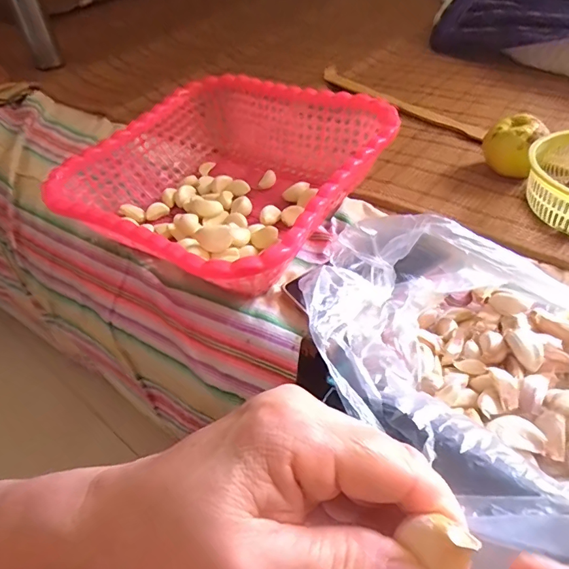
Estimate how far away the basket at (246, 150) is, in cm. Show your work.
Opposite edges: (44, 181), (364, 179)
Physical size ≈ 35.3 cm
Size in the image = √((364 - 44)² + (181 - 179)²) = 320 px
Focal length ≈ 450 px
Depth = focal length · physical size / size in the image = 450 · 35.3 / 320 = 49.6 cm
